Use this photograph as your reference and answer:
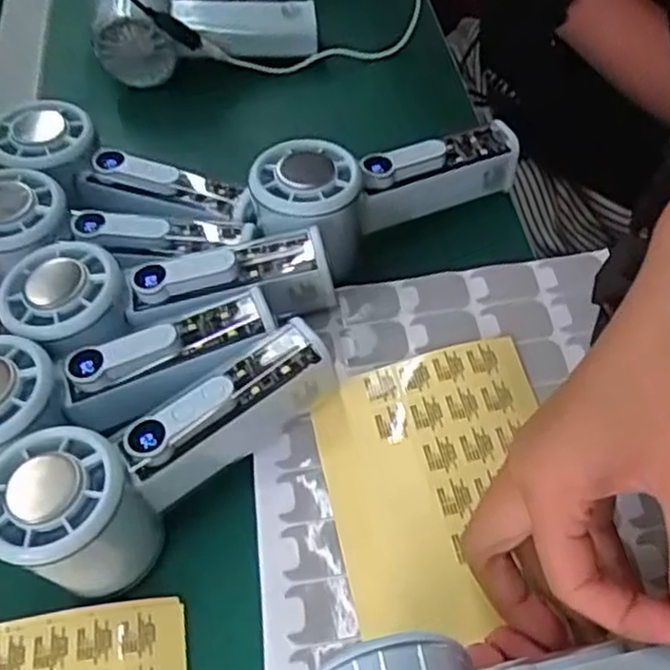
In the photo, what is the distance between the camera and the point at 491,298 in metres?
0.379

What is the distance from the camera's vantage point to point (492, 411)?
0.331 m

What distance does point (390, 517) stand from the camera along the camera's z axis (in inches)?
12.09

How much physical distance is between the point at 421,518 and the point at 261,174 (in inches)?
7.73

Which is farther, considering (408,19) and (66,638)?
(408,19)

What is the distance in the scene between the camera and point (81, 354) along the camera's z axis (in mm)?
335

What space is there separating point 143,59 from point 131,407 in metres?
0.299

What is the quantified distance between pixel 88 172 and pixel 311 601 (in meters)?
0.271

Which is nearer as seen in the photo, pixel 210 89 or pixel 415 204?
pixel 415 204

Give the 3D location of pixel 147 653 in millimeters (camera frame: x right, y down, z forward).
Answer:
(-77, 130, 291)

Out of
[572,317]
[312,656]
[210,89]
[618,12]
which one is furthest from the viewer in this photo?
[210,89]

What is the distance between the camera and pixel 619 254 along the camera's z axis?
0.942ft

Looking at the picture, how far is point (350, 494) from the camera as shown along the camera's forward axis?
315mm

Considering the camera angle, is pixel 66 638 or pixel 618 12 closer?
pixel 66 638

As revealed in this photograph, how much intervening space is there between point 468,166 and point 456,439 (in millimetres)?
170

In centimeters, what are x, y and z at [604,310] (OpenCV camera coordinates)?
(11.2, -1.0, 29.7)

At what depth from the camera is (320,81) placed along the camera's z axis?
56.4cm

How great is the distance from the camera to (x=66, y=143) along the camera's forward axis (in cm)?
42.4

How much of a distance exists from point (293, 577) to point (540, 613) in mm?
102

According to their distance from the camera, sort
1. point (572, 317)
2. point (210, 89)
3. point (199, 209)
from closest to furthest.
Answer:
1. point (572, 317)
2. point (199, 209)
3. point (210, 89)

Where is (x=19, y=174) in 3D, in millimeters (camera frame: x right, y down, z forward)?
(-164, -82, 403)

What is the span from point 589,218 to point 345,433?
1.433ft

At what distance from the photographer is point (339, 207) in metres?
0.374
